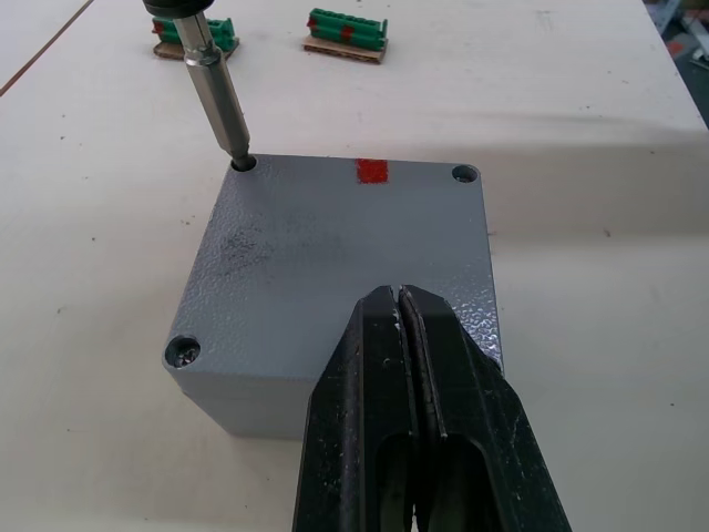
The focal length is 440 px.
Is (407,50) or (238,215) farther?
(407,50)

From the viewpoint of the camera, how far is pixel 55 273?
171 mm

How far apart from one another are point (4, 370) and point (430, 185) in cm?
15.8

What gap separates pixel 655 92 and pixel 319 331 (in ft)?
0.872

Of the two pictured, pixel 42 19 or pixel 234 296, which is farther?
pixel 42 19

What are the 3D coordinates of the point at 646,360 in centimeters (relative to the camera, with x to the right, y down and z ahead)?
(10.6, 3.4, 15.6)

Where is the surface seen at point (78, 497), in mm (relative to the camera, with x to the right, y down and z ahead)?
(-82, 68, 127)

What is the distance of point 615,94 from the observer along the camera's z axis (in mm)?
250

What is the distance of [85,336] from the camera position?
0.512 feet

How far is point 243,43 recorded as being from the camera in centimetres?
26.5

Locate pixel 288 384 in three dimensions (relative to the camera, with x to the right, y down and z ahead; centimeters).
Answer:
(-1.5, 2.6, 9.6)

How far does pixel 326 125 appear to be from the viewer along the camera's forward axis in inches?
8.88

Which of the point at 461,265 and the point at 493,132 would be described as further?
the point at 493,132

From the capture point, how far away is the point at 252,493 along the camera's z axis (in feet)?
0.422

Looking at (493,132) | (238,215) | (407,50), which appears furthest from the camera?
(407,50)

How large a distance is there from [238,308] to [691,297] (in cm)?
17.6

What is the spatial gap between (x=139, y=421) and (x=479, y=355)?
118 mm

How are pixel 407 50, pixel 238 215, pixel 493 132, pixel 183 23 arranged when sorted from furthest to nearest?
pixel 407 50, pixel 493 132, pixel 238 215, pixel 183 23

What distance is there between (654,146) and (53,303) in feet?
0.946

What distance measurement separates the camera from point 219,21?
0.246 metres

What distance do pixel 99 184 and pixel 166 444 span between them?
0.413 feet

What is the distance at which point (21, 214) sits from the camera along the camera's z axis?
18.6 centimetres

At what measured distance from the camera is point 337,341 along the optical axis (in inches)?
3.92
